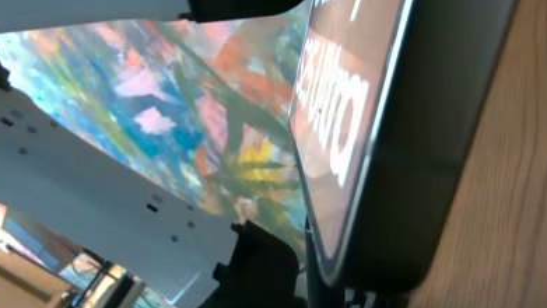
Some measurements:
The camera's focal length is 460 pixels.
**From this vantage point, how far off is the point at (58, 228)?**
30.7 centimeters

**I'd like the distance from the camera to the point at (536, 16).**
55.7 centimeters

**From where the camera stands, is the point at (143, 87) or the point at (237, 219) closer?**
the point at (143, 87)

**Tell me how far it is between the point at (484, 219) and the point at (143, 87).**
102.1 centimeters

**Find the depth of the point at (192, 296).**
32.0 centimeters

**What is the true 3D distance from the point at (192, 296) to the point at (237, 219)?**
121.9 centimeters

